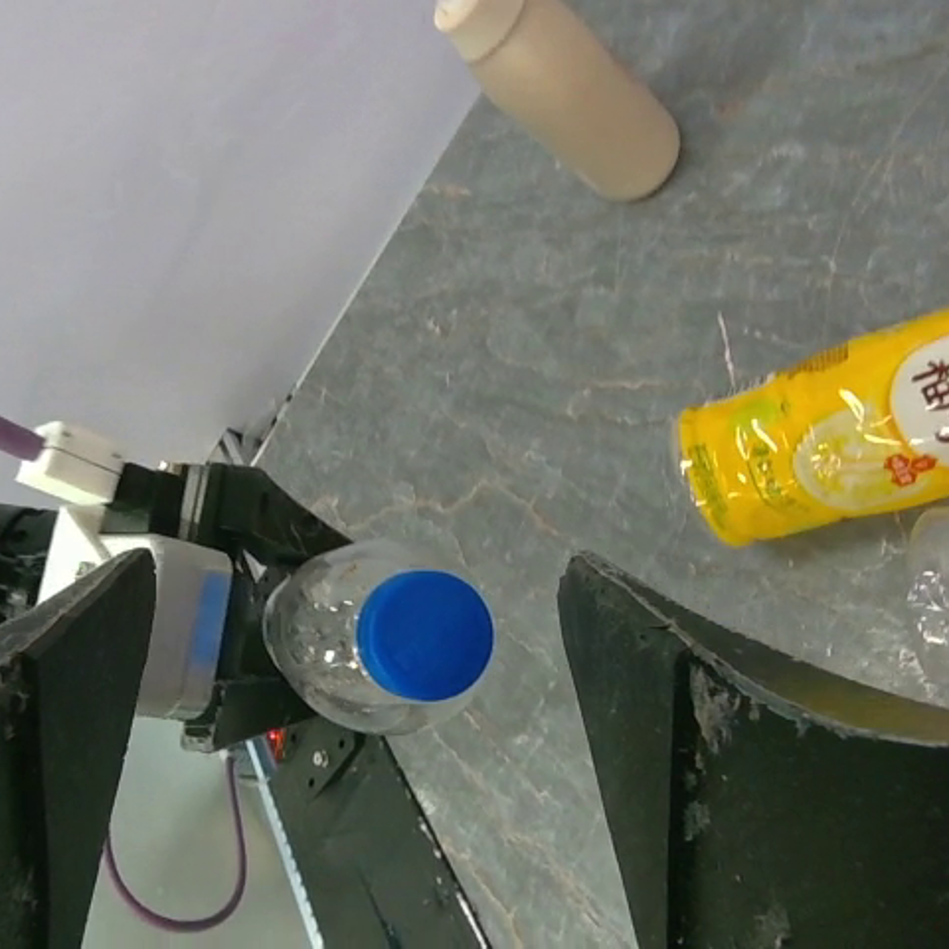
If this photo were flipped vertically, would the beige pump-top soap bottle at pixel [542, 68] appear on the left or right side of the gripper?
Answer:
Right
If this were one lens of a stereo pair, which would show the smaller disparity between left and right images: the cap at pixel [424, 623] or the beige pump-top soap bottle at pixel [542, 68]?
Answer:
The beige pump-top soap bottle
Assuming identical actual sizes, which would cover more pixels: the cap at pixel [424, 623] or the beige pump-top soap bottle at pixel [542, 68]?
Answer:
The cap
